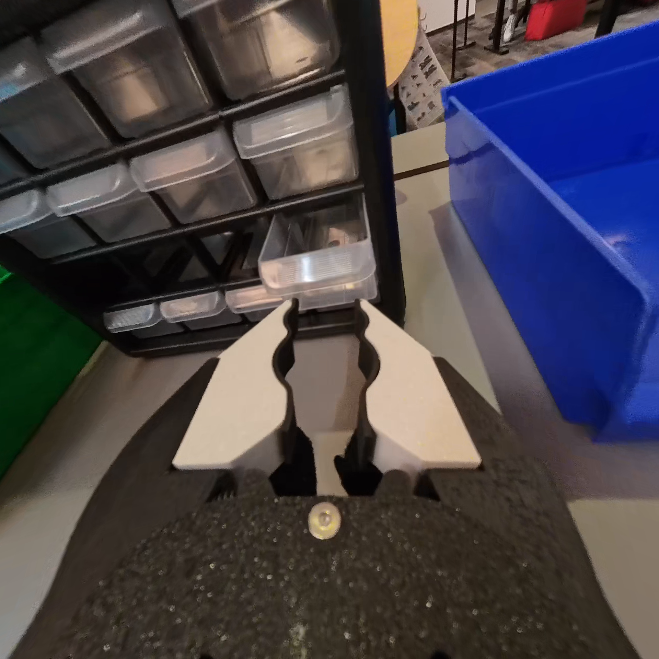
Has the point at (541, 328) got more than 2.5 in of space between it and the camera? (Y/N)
Y
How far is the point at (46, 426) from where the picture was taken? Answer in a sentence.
From the lens, the point at (46, 426) is about 10.0 in away.
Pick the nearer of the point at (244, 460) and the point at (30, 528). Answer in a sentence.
Out of the point at (244, 460) and the point at (30, 528), closest to the camera is the point at (244, 460).
